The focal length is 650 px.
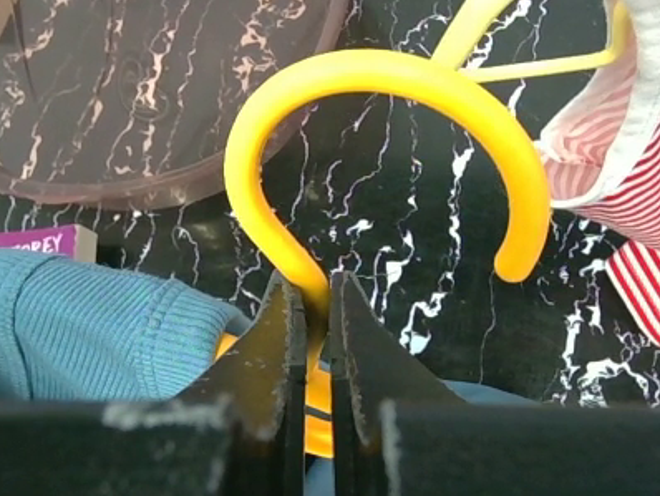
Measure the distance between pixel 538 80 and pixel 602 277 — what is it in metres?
0.180

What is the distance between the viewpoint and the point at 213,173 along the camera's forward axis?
0.485 m

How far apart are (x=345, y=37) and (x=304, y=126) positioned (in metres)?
0.100

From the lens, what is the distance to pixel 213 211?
1.950ft

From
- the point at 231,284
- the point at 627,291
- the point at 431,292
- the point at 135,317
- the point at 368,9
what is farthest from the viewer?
the point at 368,9

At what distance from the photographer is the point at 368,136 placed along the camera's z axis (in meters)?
0.579

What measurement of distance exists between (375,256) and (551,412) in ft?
1.690

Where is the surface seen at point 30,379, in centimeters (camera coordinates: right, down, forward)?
(-7.6, 3.3, 16.7)

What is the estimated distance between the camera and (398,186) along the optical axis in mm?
561

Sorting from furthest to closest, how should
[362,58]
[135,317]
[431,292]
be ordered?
1. [431,292]
2. [135,317]
3. [362,58]

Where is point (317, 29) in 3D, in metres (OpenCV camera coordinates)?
(-0.012, -0.214, 0.620)

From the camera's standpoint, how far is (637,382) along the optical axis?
48.0cm

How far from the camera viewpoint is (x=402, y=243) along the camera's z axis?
0.547 meters

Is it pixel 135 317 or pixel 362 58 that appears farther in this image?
pixel 135 317

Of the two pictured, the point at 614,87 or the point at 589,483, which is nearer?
the point at 589,483

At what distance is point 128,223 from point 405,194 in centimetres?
26.1

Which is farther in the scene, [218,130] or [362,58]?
[218,130]

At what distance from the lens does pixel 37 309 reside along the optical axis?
6.35 inches

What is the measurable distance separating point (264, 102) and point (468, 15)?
84 mm

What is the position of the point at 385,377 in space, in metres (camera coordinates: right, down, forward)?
(0.007, 0.017, 0.087)

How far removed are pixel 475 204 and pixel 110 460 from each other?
0.526 meters

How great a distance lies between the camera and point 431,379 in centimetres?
8.9

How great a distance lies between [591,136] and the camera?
0.242 metres
